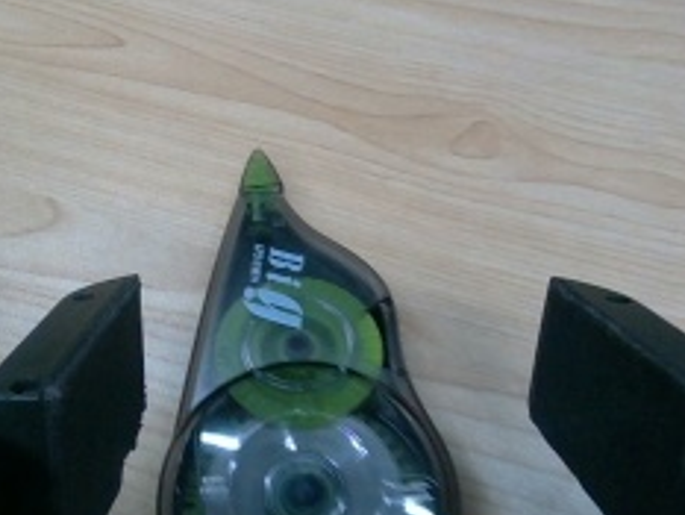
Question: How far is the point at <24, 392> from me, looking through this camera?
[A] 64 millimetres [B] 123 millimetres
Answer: [A] 64 millimetres

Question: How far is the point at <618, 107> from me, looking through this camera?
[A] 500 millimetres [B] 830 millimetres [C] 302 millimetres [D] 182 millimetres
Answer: [D] 182 millimetres

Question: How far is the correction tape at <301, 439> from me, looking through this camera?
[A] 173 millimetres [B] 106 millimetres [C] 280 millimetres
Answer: [B] 106 millimetres

